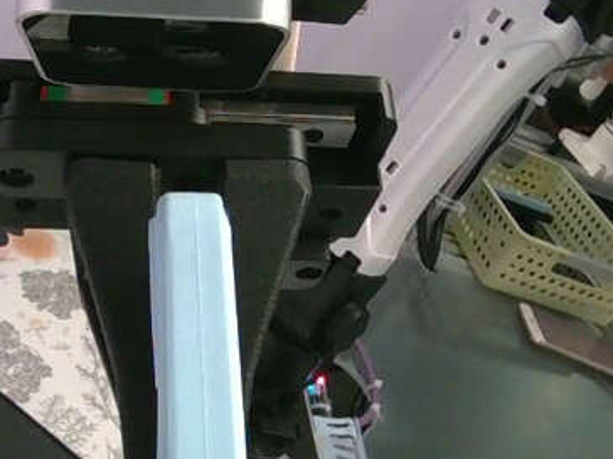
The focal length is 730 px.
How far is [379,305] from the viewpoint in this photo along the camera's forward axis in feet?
2.541

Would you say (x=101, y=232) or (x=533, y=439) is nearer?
(x=101, y=232)

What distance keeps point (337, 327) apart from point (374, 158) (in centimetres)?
32.0

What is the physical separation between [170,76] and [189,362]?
2.29 inches

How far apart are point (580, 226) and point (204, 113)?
96.9cm

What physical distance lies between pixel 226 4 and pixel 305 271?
11.7 centimetres

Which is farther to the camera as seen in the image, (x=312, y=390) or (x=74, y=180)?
(x=312, y=390)

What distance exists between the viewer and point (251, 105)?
17.5 centimetres

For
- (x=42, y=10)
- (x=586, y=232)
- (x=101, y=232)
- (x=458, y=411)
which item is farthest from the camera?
(x=586, y=232)

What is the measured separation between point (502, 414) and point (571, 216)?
1.470 feet

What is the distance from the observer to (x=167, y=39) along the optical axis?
11.6cm

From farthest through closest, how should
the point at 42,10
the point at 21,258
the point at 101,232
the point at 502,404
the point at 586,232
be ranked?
the point at 586,232, the point at 502,404, the point at 21,258, the point at 101,232, the point at 42,10

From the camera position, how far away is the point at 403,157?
0.472m

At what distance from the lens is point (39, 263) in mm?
578

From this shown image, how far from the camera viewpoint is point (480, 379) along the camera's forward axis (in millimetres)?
753

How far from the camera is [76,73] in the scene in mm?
132

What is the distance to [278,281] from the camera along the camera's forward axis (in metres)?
0.160

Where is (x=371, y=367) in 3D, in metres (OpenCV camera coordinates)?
(0.056, 0.125, 0.667)

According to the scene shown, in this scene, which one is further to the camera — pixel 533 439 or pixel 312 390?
pixel 533 439

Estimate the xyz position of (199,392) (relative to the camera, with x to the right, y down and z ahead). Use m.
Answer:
(-0.016, 0.024, 0.104)

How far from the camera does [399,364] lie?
0.706 meters

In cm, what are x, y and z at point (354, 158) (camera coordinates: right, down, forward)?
(1.1, -1.8, 19.1)
